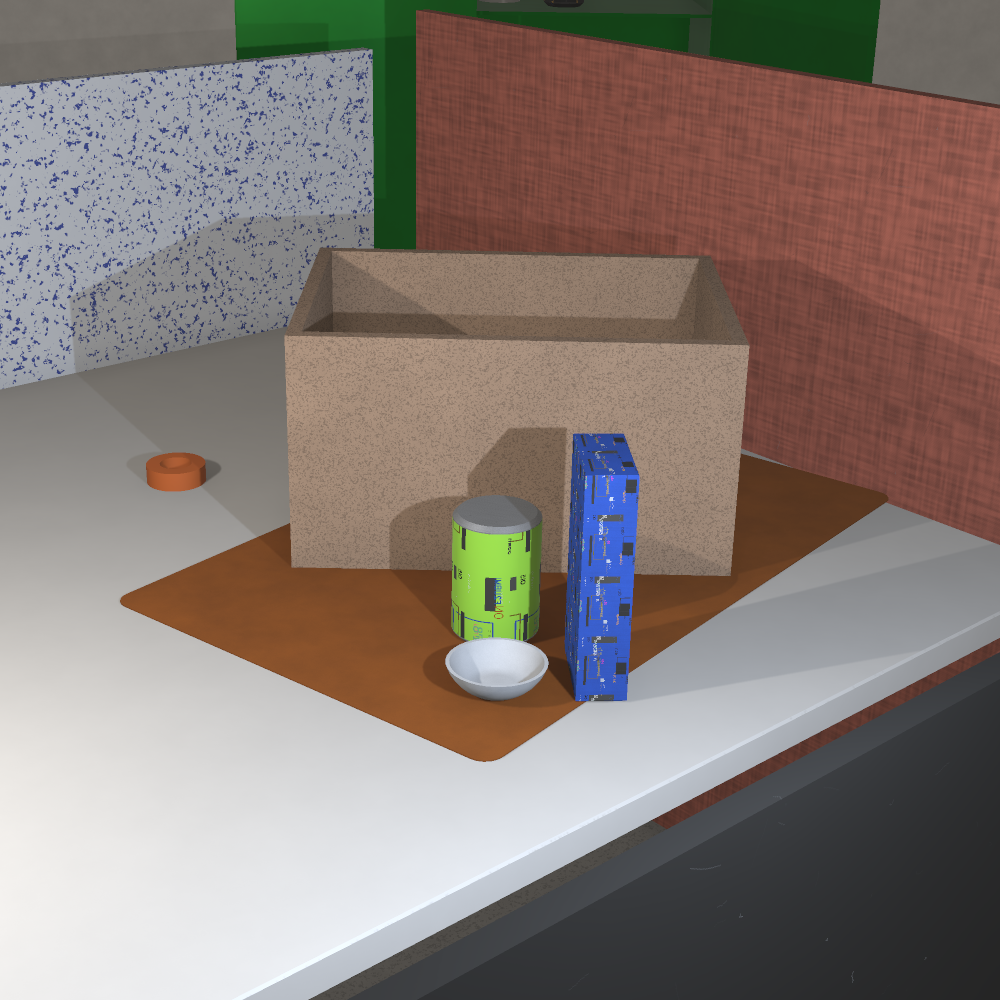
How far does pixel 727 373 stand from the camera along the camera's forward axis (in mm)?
1453

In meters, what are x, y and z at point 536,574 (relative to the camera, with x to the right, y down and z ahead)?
(0.030, 0.061, 1.384)

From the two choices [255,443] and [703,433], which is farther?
[255,443]

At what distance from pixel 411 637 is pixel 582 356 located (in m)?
0.283

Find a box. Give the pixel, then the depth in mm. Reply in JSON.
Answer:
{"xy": [601, 566], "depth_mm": 1268}

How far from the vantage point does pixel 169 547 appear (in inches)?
61.58

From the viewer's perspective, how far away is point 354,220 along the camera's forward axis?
2227 mm

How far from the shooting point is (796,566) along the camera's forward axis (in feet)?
5.098

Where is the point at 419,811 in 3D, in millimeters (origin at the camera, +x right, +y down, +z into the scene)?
(-56, 217, 1170)

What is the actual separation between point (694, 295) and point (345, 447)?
0.445m

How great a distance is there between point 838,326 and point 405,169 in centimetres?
95.4

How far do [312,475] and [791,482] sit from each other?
0.531 metres

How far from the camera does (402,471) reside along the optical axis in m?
1.490

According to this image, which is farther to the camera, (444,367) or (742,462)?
(742,462)

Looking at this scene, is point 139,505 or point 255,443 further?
point 255,443

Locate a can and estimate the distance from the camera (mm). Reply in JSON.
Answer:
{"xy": [496, 568], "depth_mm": 1359}

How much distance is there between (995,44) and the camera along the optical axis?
3.720 m

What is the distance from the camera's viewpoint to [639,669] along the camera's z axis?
53.77 inches

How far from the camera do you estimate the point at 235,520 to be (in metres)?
1.624
